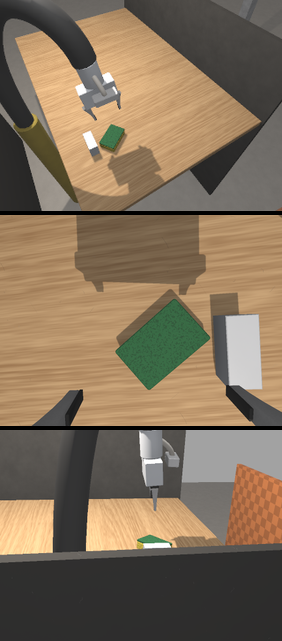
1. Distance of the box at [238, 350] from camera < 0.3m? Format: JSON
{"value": true}
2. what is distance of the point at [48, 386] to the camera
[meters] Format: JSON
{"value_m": 0.273}
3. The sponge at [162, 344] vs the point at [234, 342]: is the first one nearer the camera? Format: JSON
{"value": false}
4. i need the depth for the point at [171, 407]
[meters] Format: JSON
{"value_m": 0.256}
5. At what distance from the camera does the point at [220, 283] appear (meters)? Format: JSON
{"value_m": 0.246}
